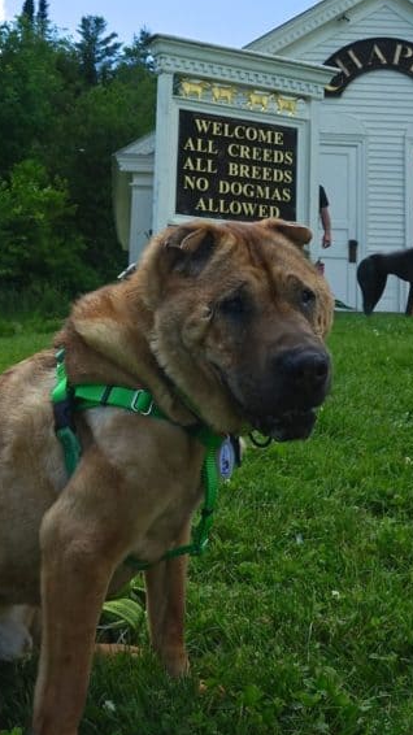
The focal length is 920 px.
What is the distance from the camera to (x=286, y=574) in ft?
12.7

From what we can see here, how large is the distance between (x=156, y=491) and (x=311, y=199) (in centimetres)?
1170

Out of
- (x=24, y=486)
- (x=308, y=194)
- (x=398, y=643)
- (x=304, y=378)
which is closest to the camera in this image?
(x=304, y=378)

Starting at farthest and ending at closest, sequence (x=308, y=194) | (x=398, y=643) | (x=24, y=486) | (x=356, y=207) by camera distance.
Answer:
(x=356, y=207), (x=308, y=194), (x=398, y=643), (x=24, y=486)

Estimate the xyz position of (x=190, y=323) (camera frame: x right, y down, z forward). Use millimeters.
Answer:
(-42, -114, 2373)

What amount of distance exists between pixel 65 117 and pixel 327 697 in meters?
40.9

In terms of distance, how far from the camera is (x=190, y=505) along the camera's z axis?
257 cm

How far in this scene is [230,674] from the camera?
3.07 m

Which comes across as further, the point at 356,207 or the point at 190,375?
the point at 356,207

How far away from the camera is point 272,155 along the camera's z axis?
13303 millimetres

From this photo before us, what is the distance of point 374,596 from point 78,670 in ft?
4.99

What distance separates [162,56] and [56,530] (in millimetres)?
11282

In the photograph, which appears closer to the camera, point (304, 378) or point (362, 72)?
point (304, 378)

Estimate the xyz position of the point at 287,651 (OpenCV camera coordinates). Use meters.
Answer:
(0.28, 0.96, 3.27)

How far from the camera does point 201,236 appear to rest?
2.43 m

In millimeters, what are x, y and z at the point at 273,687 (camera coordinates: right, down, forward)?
(212, 994, 3010)

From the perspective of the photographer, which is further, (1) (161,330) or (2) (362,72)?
(2) (362,72)

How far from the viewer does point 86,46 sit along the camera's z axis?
56.4 metres

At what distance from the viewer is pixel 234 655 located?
322 centimetres

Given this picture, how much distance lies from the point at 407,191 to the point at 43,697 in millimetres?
18427

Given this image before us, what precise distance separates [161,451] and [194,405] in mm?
142

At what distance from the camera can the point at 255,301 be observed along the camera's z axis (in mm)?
2314

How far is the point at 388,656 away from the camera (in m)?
3.17
